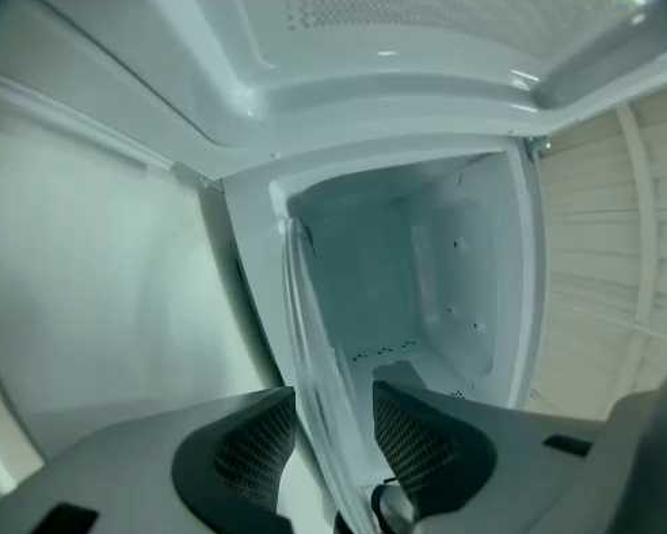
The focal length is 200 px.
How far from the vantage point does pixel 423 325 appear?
39.0 cm

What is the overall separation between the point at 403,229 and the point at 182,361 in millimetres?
388

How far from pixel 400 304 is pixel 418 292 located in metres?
0.044

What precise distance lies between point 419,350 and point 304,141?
398 mm

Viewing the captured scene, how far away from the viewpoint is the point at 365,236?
387 millimetres

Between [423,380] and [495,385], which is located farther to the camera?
[423,380]

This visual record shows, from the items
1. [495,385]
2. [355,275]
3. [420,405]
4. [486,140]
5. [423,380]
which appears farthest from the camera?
[355,275]

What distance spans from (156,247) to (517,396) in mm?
331

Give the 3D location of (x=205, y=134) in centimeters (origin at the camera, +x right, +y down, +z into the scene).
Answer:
(-5.3, -5.6, 7.1)

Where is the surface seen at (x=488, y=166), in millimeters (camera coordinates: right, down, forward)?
(134, -92, 146)

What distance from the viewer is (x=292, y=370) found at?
133 millimetres

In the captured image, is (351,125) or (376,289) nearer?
(351,125)

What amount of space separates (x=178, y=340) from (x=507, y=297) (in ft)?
0.827

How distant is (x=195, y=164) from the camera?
0.086 meters

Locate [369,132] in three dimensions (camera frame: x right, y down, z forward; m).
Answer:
(0.020, -0.076, 0.105)

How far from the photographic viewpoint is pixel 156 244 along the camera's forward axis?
0.258ft

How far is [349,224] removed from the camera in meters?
0.383

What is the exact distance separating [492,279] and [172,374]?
10.58 inches

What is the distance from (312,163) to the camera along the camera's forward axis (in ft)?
0.400

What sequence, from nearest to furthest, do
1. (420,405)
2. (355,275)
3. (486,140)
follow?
(420,405) → (486,140) → (355,275)

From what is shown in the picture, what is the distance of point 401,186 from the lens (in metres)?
0.288

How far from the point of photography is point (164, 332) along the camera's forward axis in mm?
71

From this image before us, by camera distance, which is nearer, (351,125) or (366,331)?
(351,125)
